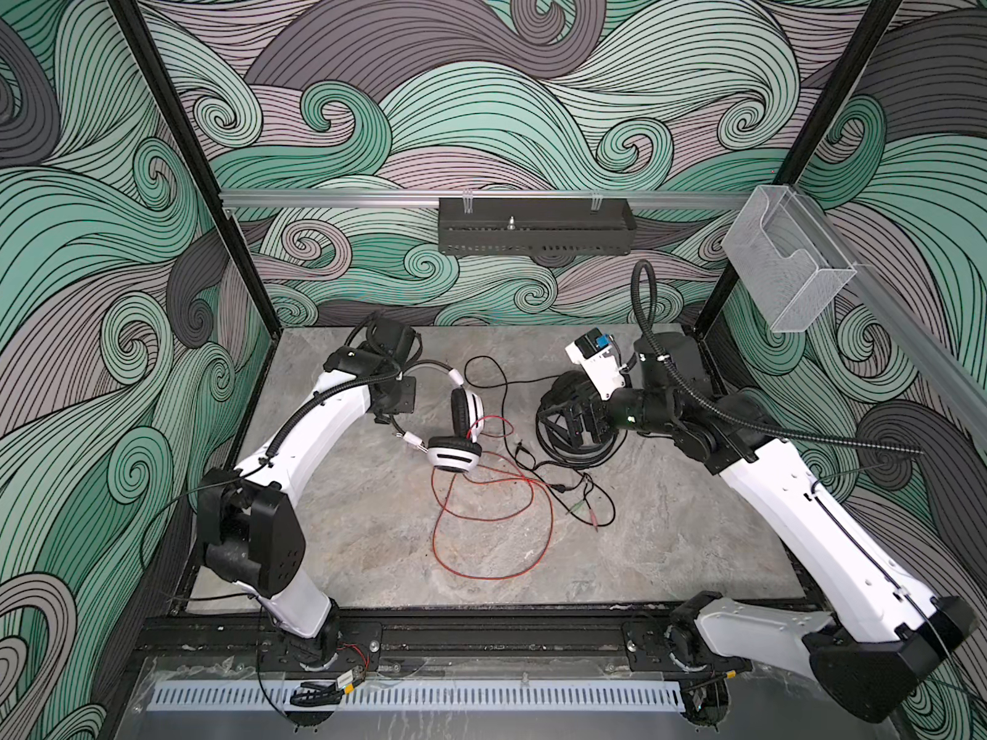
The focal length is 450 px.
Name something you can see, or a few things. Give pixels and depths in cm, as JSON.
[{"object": "black base mounting rail", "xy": [375, 640], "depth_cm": 75.0}]
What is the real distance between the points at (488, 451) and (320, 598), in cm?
47.1
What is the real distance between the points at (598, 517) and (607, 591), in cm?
13.7
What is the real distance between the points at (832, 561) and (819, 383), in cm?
60.7
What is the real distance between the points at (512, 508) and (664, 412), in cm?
45.7
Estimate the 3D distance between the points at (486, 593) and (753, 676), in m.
0.45
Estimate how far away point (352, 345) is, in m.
1.21
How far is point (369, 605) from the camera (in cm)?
80.1
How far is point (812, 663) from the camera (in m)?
0.45
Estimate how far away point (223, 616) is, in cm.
79.8
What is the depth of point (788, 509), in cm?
43.1
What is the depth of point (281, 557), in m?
0.46
